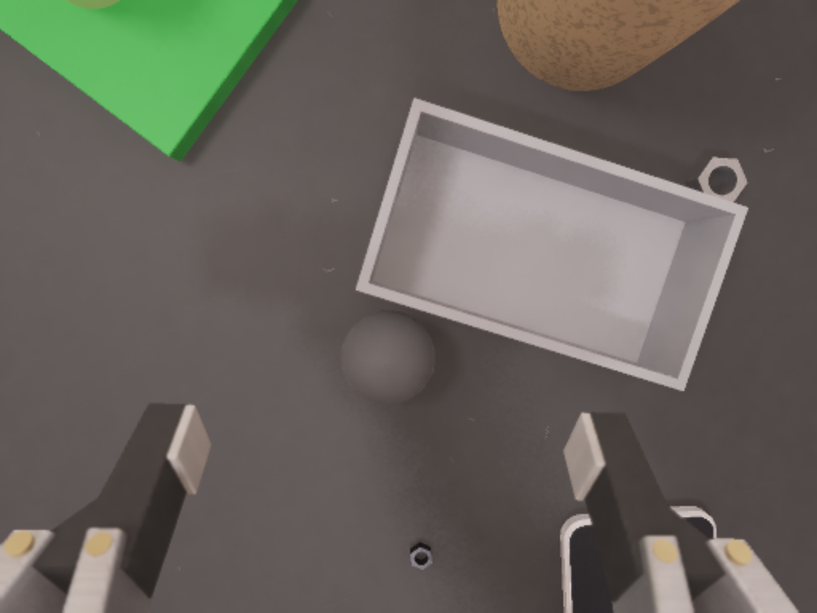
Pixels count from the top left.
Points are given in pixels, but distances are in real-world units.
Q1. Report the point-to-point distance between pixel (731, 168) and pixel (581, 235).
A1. 7 centimeters.

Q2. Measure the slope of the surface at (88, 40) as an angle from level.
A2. 0 degrees.

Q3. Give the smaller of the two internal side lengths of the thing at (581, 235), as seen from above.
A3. 7 centimeters.

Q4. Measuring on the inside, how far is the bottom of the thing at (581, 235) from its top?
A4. 3 centimeters.

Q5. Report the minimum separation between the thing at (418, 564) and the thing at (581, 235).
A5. 11 centimeters.

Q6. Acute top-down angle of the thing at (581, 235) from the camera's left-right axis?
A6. 17 degrees.

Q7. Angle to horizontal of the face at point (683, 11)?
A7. 89 degrees.

